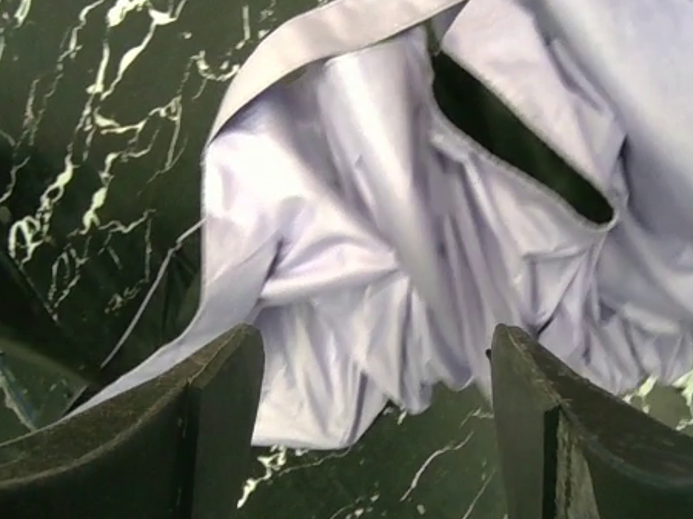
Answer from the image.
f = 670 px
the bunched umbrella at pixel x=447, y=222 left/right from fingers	Right: 2.1 cm.
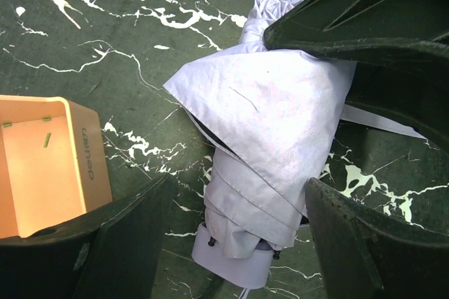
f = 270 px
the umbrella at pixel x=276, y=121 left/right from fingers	Right: 2.0 cm.
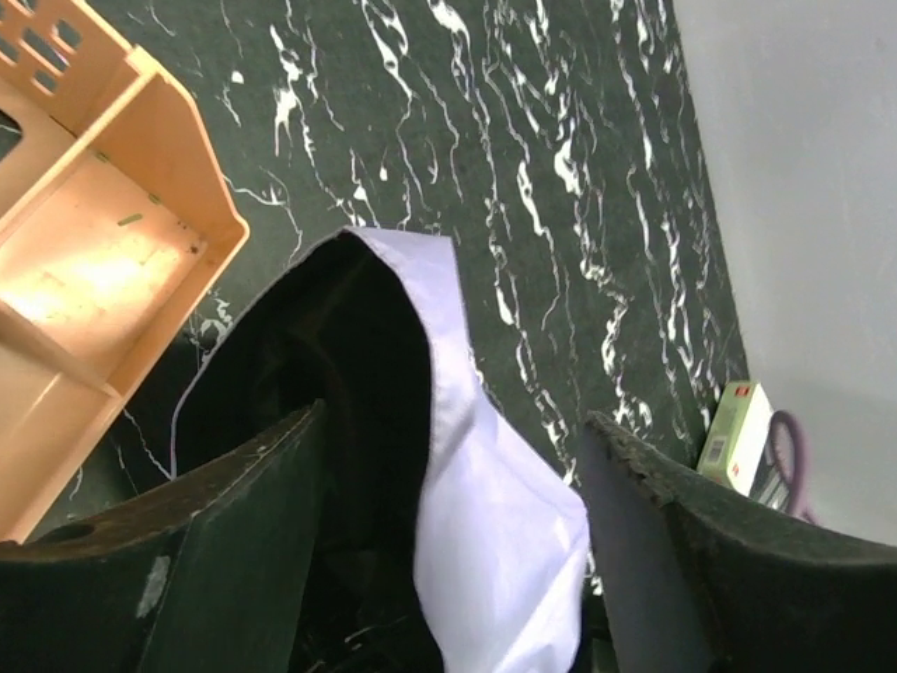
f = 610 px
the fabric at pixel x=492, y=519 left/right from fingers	Right: 1.3 cm.
